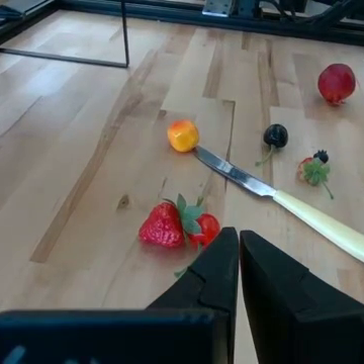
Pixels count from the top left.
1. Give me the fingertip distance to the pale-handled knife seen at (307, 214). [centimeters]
17.5 centimeters
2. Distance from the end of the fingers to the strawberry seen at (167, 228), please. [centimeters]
12.8 centimeters
